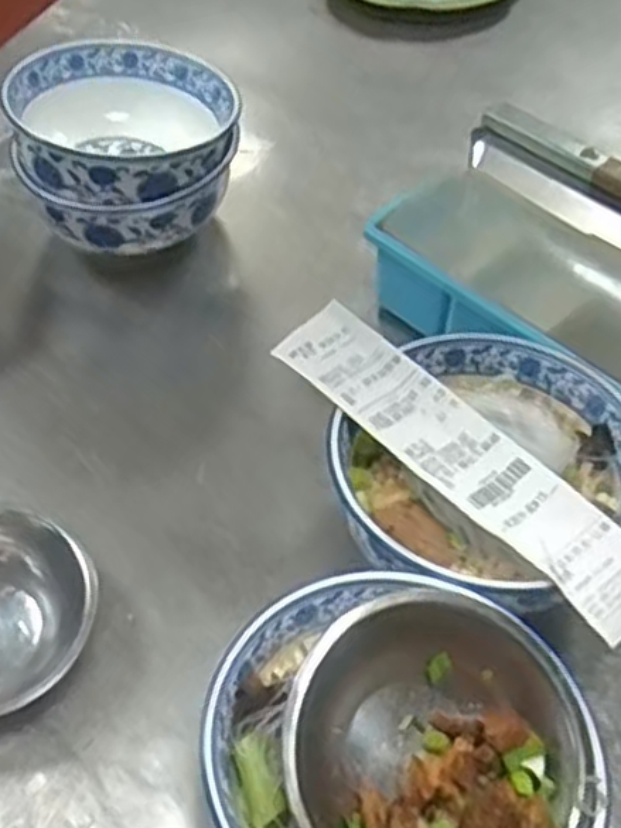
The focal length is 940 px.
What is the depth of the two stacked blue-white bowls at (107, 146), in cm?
74.0
